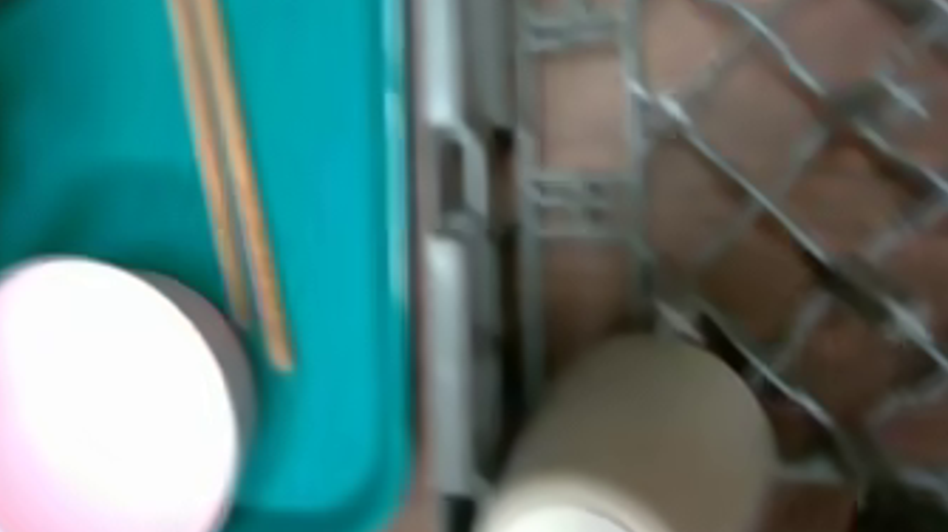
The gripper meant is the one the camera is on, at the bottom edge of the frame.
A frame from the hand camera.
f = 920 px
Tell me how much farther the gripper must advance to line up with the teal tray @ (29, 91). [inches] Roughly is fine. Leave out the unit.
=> 11
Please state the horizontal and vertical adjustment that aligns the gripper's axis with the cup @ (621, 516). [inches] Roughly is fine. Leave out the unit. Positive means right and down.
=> 2, 3
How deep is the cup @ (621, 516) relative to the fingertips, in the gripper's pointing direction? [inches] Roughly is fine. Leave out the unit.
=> 4
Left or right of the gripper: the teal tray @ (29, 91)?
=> left
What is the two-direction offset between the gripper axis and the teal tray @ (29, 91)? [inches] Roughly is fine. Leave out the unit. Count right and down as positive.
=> -6, 2
